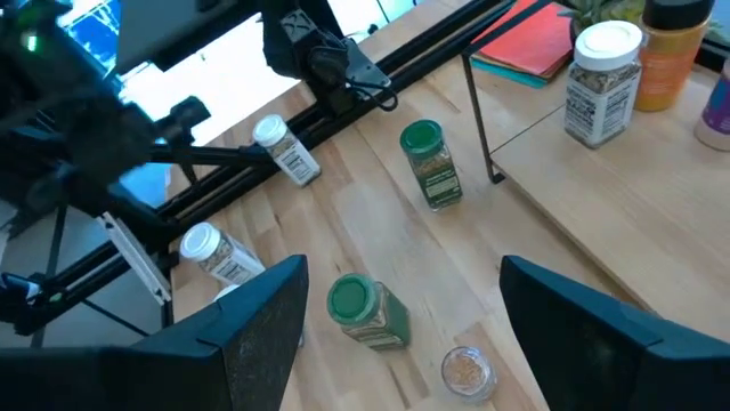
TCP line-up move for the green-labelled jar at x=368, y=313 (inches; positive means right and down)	[-0.5, 5.0]
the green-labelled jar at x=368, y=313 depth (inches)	11.6
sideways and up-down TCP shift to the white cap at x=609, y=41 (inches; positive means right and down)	[7.0, -3.0]
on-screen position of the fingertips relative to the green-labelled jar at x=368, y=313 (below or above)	above
